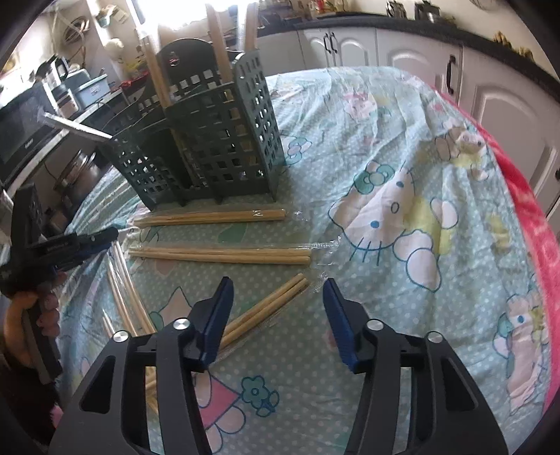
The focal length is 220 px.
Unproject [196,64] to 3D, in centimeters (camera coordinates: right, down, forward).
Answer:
(-8.0, -16.2, 15.2)

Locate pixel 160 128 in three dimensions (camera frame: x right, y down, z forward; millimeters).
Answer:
(-97, -83, 143)

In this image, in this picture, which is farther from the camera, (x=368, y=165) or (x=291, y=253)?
(x=368, y=165)

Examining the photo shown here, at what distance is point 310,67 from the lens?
1157mm

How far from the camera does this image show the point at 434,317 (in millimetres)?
99

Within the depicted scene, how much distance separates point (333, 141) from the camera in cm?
22.4

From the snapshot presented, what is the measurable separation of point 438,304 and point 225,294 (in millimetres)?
129

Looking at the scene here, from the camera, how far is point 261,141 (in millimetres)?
159

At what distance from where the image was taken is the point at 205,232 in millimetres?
187

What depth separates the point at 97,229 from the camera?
253mm

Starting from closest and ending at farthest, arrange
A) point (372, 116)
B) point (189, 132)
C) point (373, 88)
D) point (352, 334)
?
point (352, 334) → point (189, 132) → point (372, 116) → point (373, 88)

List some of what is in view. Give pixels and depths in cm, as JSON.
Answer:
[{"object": "cloth", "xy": [402, 147], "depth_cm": 19.2}, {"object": "green caddy", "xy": [224, 140], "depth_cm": 15.1}]

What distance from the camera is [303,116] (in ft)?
0.90

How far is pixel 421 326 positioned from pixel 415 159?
15.5cm

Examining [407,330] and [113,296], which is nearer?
[407,330]

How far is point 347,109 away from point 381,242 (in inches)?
8.80

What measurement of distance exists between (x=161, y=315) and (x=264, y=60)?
156.9 cm

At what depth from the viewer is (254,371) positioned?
11.0 cm
